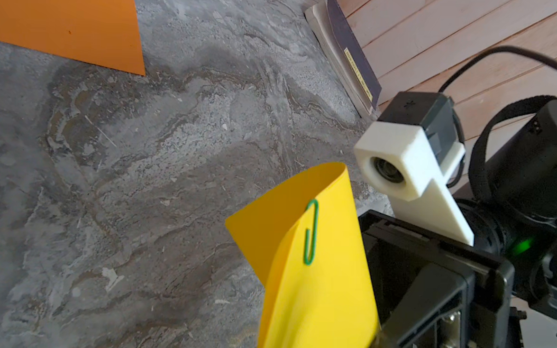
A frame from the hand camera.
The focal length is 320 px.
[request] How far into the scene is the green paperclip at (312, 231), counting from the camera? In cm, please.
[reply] 9.9
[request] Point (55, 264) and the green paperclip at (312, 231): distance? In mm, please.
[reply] 175
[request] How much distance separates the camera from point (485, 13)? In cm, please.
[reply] 50.6
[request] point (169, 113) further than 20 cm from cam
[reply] Yes.
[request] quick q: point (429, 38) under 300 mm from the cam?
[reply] No.
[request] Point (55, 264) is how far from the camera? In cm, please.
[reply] 20.5
